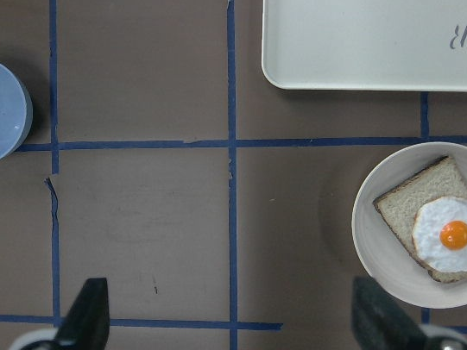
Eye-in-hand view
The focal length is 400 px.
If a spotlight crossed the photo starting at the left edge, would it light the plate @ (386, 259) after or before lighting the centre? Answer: after
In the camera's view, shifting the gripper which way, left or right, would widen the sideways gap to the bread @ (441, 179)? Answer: left
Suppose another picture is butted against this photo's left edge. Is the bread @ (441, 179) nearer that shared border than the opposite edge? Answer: no
